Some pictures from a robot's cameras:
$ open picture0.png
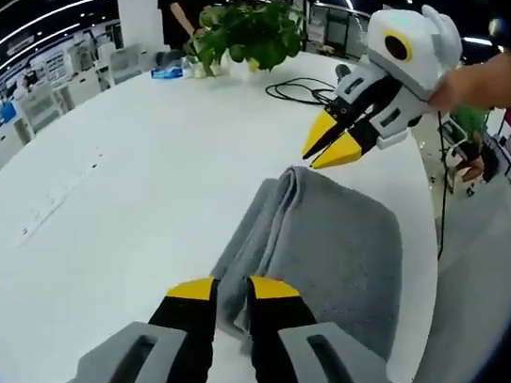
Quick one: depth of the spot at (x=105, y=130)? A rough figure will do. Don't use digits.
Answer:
Thirty-eight centimetres
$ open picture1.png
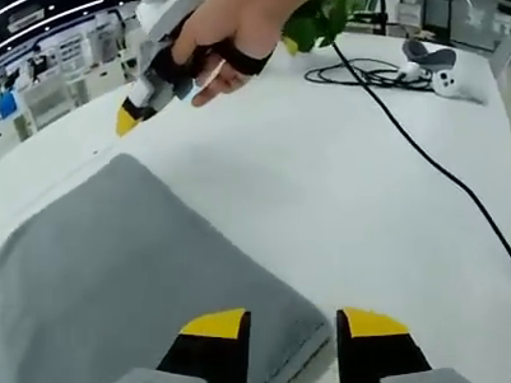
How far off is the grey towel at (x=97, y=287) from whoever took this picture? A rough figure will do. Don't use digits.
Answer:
Twenty centimetres
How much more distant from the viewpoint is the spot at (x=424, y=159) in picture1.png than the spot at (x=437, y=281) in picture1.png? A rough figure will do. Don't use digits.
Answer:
Twelve centimetres
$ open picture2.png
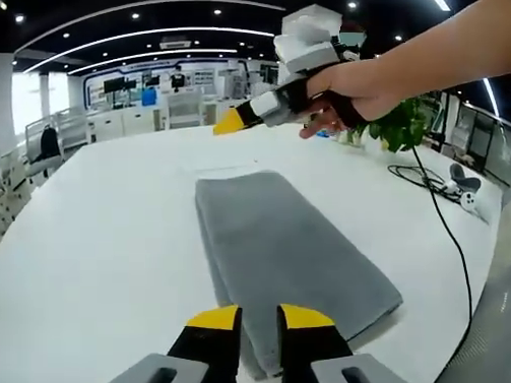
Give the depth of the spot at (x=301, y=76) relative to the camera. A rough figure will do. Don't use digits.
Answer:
Twenty-two centimetres
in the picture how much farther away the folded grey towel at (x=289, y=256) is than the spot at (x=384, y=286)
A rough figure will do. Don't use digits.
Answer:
Six centimetres
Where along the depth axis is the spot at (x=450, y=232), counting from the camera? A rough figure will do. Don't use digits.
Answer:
Thirty-two centimetres
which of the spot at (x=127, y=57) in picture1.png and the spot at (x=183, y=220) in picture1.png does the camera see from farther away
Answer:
The spot at (x=127, y=57) in picture1.png
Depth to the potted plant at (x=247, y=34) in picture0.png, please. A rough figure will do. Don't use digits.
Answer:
Forty-three centimetres
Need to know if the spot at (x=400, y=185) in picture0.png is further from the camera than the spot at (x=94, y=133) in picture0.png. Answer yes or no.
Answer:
No
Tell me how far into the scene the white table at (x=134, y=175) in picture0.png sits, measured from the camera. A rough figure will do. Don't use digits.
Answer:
Twenty-eight centimetres
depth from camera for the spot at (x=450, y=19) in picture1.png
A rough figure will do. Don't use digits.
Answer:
Three hundred ninety-nine centimetres
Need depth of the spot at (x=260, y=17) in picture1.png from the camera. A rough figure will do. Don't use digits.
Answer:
Eighteen centimetres
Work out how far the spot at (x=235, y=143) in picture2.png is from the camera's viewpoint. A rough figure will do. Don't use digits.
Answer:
Seventy-six centimetres
